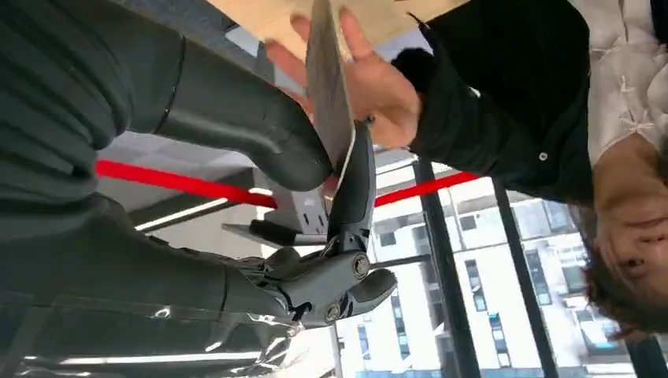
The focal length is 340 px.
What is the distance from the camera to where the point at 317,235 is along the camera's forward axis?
1307 millimetres

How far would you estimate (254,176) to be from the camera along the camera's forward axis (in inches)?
131.35

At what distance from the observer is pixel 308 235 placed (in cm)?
125.8
